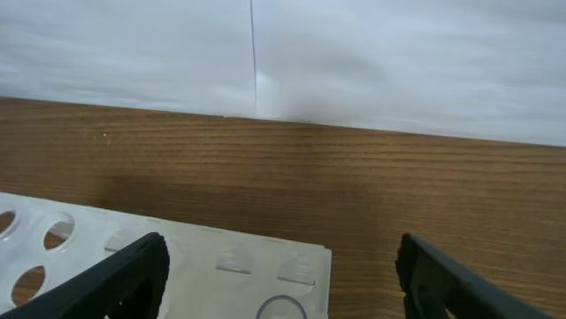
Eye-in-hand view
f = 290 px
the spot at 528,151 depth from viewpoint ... 11.7 in
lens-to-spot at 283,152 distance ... 11.2 in
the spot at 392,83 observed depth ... 10.0 in
